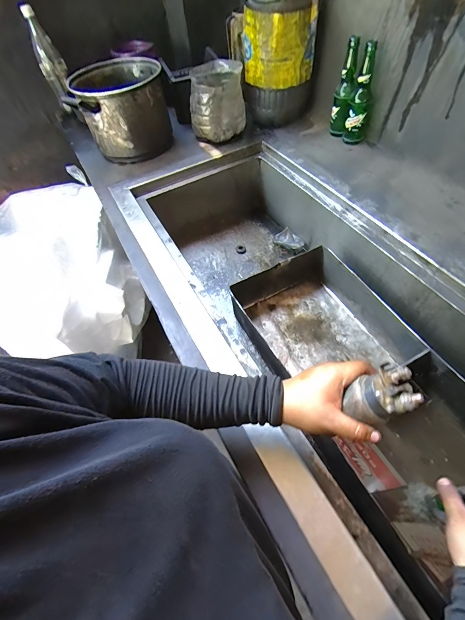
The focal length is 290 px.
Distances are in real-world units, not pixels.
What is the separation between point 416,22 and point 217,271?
70.4cm

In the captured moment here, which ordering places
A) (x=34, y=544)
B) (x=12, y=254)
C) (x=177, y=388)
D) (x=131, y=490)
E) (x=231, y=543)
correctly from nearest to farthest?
(x=34, y=544), (x=131, y=490), (x=231, y=543), (x=177, y=388), (x=12, y=254)

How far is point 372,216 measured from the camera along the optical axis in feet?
2.235

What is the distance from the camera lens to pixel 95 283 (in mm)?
1044

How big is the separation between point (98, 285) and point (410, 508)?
1.041m

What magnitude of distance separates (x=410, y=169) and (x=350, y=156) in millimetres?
155

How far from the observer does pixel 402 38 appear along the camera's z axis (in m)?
0.655

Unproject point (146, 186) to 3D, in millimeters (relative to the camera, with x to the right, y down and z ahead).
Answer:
(-246, -353, 843)

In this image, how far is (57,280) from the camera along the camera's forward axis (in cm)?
93.6

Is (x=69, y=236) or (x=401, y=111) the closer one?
(x=401, y=111)

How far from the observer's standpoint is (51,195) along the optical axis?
1.155 m

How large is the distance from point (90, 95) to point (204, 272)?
0.533 meters

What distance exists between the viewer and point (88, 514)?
0.509 feet

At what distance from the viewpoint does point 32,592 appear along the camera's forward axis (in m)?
0.125

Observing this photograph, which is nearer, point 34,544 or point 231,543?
point 34,544

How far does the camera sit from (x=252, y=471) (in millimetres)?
405

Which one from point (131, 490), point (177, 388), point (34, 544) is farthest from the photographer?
point (177, 388)

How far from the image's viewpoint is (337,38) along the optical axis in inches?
30.74

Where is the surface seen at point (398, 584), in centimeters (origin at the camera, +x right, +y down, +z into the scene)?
(19.7, 32.6, 35.0)

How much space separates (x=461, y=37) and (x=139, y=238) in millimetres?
761

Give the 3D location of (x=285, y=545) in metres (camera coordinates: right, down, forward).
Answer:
(0.064, 0.287, 0.359)

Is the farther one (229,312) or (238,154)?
(238,154)

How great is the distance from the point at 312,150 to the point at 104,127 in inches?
23.20
